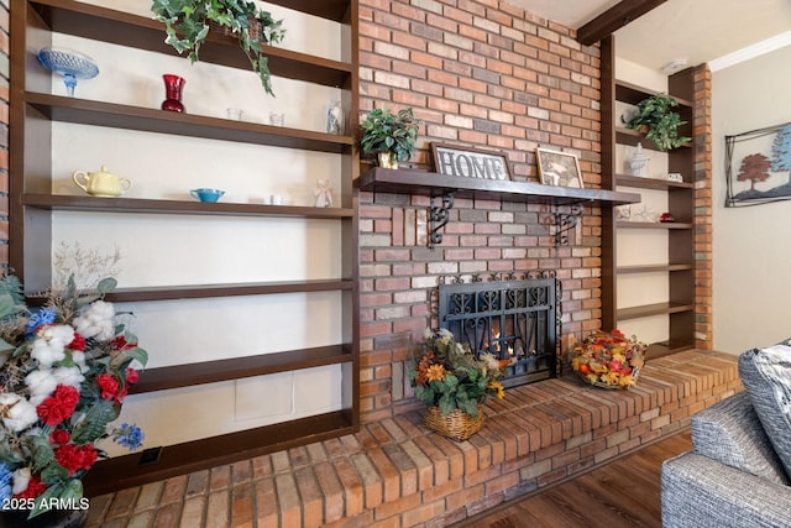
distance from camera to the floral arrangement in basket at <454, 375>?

~1.81 m

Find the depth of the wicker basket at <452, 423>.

~1.81 m

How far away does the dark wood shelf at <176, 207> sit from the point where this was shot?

~1.57 m

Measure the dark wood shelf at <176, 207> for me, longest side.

~1.23 m

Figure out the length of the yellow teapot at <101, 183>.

~0.22 m

